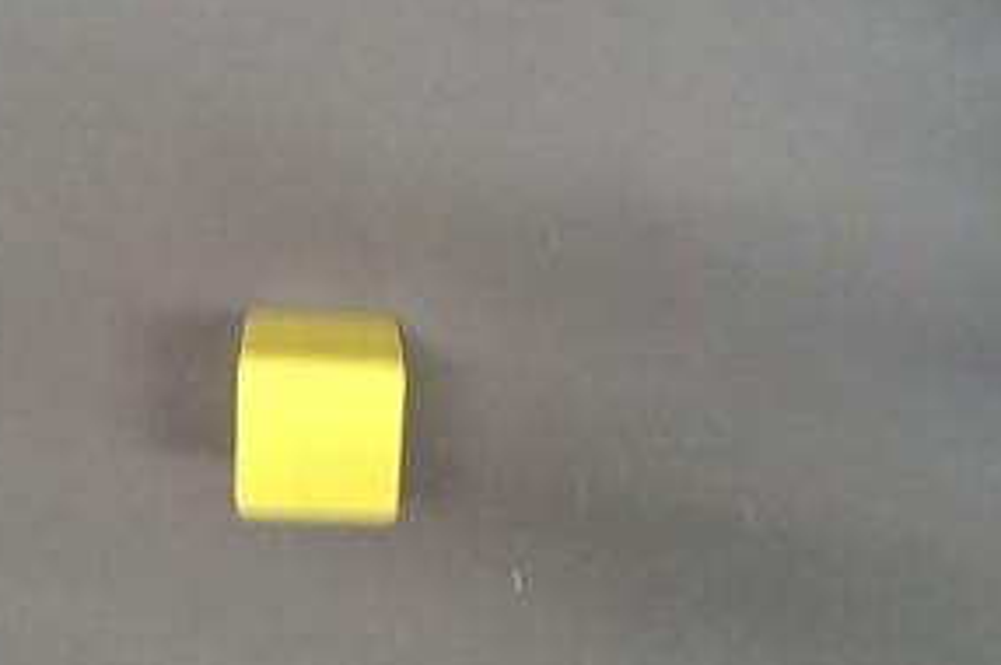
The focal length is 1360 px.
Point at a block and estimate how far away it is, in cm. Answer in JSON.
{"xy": [320, 372], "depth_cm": 40.0}
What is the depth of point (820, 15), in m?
0.427
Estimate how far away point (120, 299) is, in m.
0.443
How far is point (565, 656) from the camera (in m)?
0.480
